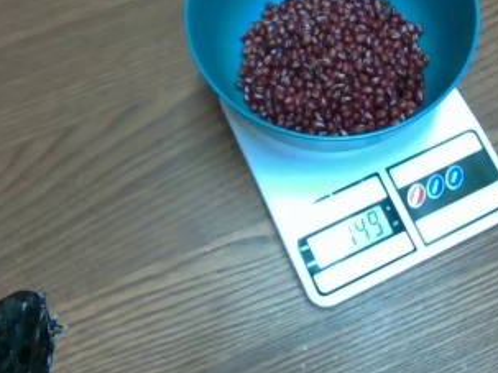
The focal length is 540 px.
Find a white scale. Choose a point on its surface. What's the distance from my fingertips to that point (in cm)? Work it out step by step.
Where the fingertips would meet: at (306, 323), depth ≈ 9.5 cm
White scale: at (377, 206), depth ≈ 34.4 cm
Ahead = object depth − fingertip depth = 34.4 − 9.5 = 24.9 cm
Right of the fingertips ≈ 4.3 cm
Down from the fingertips ≈ 1.2 cm
Distance = √(ahead² + right² + down²) = √(24.9² + 4.3² + 1.2²) = 25.3 cm
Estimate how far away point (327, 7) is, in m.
0.368
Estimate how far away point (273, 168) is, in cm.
35.2
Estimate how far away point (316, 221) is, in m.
0.341
